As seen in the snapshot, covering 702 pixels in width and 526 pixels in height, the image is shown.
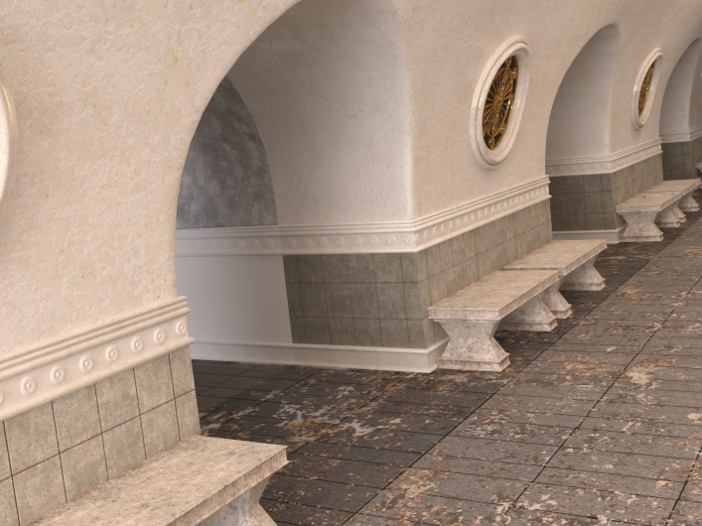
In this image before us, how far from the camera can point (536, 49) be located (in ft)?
27.7

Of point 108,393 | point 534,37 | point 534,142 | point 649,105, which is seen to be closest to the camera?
point 108,393

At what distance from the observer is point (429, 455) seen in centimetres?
537

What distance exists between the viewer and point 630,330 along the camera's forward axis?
7616 millimetres

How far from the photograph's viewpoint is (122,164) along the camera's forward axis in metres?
4.11

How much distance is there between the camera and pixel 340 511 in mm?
4739

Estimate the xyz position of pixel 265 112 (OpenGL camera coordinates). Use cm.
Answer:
(-70, 123, -716)

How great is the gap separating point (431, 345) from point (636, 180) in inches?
290

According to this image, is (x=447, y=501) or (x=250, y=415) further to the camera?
(x=250, y=415)

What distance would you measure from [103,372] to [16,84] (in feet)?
4.59

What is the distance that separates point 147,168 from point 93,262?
54 cm

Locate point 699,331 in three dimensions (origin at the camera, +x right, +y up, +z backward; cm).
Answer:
(290, -57, -735)

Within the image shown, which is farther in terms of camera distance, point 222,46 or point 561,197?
point 561,197

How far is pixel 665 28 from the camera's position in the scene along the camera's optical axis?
12.6 meters

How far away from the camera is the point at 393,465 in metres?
5.27

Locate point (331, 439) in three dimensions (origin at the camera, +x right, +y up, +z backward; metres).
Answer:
(-0.13, -1.15, -5.82)

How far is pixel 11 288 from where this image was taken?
3.69 meters

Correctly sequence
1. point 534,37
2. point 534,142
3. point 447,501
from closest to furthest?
point 447,501 < point 534,37 < point 534,142

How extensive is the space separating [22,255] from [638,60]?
34.5ft

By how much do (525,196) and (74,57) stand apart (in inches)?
243

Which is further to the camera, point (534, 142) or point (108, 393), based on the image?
point (534, 142)

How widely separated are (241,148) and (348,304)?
1615 millimetres

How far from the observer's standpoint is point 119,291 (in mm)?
4231
